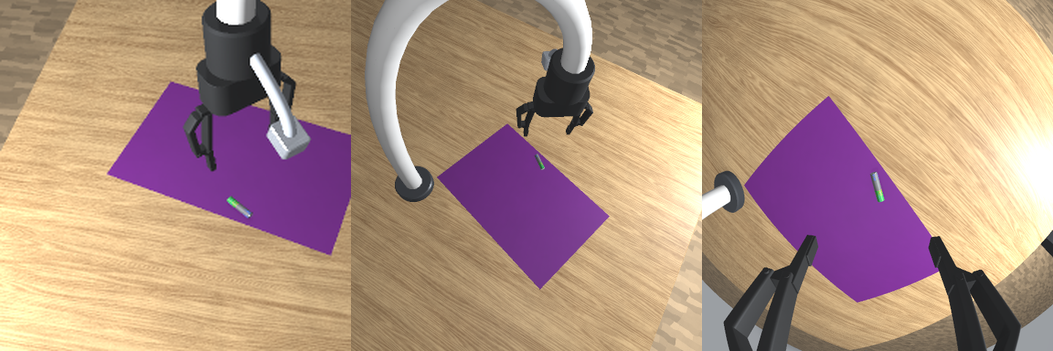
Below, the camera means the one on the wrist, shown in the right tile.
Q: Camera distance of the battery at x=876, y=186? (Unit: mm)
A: 249 millimeters
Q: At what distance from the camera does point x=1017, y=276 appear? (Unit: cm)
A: 120.7 centimeters
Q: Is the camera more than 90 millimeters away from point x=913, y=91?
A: yes
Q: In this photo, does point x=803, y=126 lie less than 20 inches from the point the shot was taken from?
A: yes
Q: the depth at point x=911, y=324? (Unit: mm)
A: 377 millimeters
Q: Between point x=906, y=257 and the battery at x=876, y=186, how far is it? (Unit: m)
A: 0.153 meters
